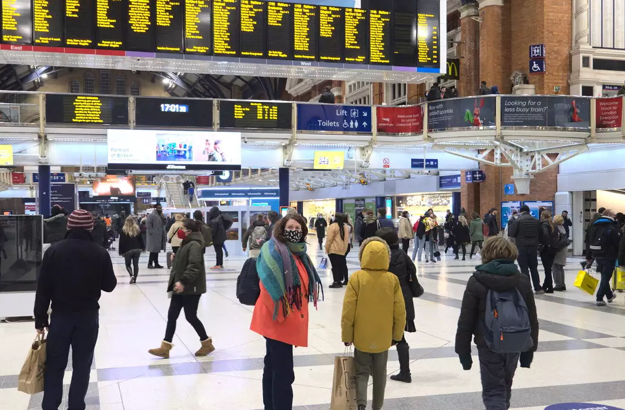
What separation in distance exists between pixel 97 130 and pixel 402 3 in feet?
30.4

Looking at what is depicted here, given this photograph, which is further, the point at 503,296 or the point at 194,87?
the point at 194,87

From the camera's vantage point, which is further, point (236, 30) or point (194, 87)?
point (194, 87)

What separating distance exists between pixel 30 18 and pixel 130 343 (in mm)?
11288

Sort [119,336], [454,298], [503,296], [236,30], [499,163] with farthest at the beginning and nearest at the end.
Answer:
1. [499,163]
2. [236,30]
3. [454,298]
4. [119,336]
5. [503,296]

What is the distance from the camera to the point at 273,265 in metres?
4.40

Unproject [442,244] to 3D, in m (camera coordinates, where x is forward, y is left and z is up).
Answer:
(26.14, -5.20, -1.60)

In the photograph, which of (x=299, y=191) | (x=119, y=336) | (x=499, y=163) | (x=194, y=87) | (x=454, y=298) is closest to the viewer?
(x=119, y=336)

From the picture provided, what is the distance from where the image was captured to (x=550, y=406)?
5228 mm

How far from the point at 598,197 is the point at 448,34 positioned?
10.4 m

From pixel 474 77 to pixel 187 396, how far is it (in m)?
22.8

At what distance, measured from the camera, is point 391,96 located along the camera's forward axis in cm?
3204

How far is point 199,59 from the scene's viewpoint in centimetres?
1702

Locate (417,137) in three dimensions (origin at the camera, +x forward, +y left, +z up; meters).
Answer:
(19.63, -3.16, 2.03)

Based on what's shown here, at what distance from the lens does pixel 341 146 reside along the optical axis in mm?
20569

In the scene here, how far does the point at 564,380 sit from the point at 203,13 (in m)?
14.0

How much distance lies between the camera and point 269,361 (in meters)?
4.59

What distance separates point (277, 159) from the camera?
20267mm

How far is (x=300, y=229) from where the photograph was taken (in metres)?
4.59

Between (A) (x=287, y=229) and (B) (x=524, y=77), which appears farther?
(B) (x=524, y=77)

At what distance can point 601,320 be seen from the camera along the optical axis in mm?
9383

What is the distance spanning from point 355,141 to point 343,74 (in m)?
2.05

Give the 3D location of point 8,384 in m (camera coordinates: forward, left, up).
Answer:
(5.87, 2.79, -1.65)
